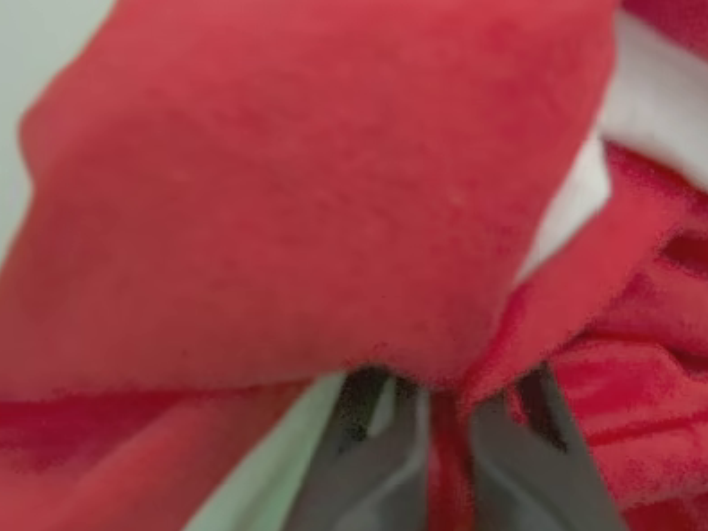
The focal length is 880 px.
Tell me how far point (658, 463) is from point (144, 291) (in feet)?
0.222

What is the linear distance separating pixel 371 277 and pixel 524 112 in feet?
0.076

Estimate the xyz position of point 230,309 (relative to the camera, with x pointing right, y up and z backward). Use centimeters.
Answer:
(-1.3, -0.5, -9.5)

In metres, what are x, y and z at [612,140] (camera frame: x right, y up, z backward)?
(0.029, 0.014, -0.098)

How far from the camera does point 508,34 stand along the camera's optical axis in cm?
9.1

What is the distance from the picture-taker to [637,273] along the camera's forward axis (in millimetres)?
108

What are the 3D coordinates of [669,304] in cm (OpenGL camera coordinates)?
(4.1, -0.5, -11.1)

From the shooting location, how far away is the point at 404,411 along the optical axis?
9.1 cm

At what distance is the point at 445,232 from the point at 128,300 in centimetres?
3.6

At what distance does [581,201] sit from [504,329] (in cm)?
1.6

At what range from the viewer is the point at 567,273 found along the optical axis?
0.314 ft

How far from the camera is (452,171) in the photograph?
90 mm

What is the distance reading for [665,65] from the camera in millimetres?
95

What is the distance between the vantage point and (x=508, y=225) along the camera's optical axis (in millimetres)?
89

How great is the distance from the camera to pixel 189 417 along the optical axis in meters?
0.101

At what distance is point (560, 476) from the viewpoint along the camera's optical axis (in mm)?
80
